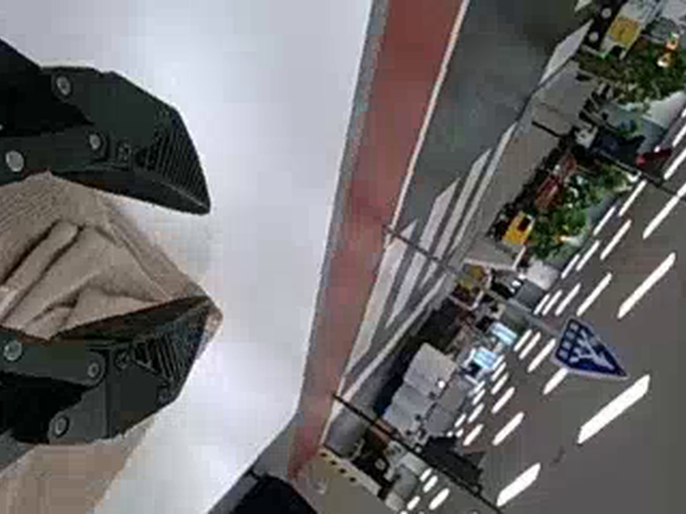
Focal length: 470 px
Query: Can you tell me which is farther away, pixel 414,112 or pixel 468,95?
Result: Pixel 468,95
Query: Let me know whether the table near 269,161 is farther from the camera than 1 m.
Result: No
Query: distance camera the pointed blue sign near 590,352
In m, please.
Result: 3.08 m
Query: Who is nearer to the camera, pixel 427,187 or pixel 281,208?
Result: Pixel 281,208
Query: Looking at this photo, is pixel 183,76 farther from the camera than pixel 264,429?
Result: No
